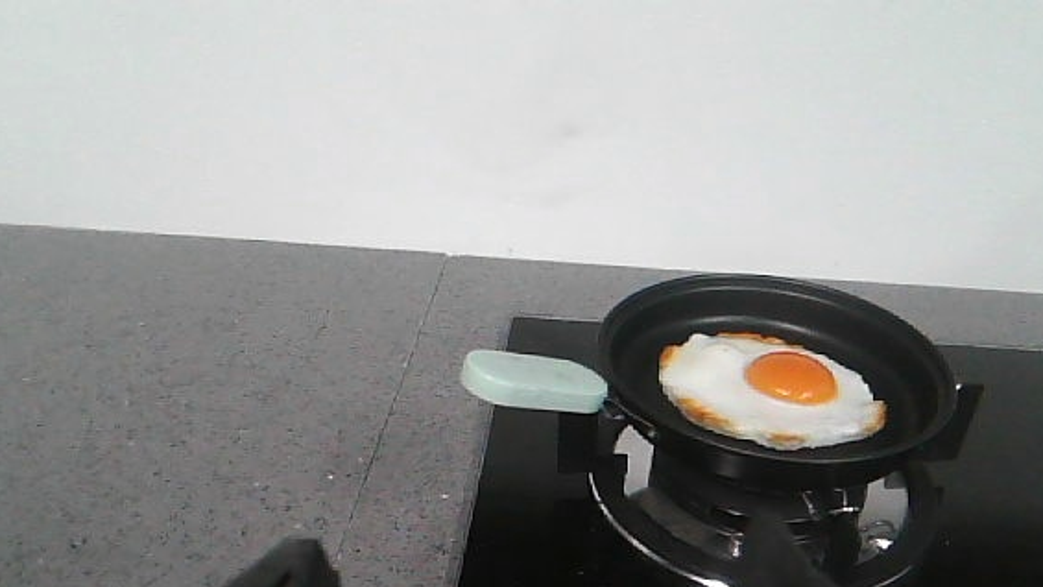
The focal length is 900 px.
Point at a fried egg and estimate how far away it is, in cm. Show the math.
Pixel: (748, 386)
Opposite edges: (659, 360), (883, 424)
Apparent size = √((883 − 659)² + (424 − 360)²) = 233 px
Real size ≈ 10.8 cm
Depth = focal length × real size / apparent size = 900 × 10.8 / 233 = 41.7 cm
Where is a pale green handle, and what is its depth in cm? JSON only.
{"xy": [503, 377], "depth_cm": 34.7}
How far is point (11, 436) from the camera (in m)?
0.502
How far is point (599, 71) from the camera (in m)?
0.630
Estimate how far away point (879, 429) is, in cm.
41.4
